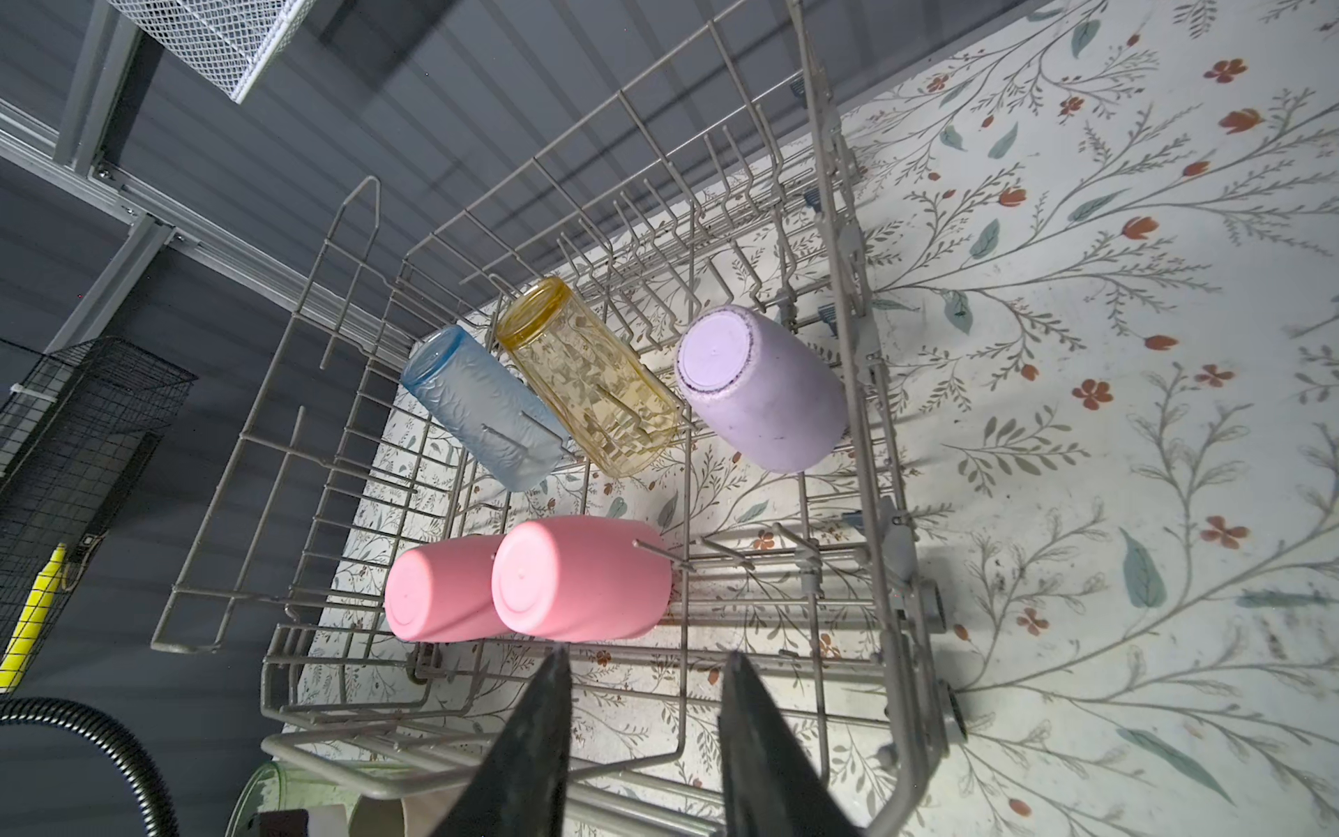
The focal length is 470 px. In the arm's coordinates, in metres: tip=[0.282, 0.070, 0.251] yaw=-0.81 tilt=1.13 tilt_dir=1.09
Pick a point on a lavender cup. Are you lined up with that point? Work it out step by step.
Lavender cup: pixel (760, 388)
Where the gripper would land, going straight down: (896, 714)
Gap right in the picture ≈ -0.005 m
Gap up in the picture ≈ 0.127 m
Picture right, in the arm's axes = (cos(yaw), sin(yaw)) = (cos(-0.81), sin(-0.81)) = (0.689, -0.724)
Picture up, in the arm's axes = (-sin(yaw), cos(yaw)) = (0.724, 0.689)
Move = gap right × picture right + gap up × picture up = -0.005 × (0.689, -0.724) + 0.127 × (0.724, 0.689) = (0.089, 0.091) m
Goal = tip + move = (0.282, 0.070) + (0.089, 0.091) = (0.371, 0.161) m
Distance to move = √(0.089² + 0.091²) = 0.127 m
Lined up (within 0.02 m)? 0.127 ≥ 0.02, so no
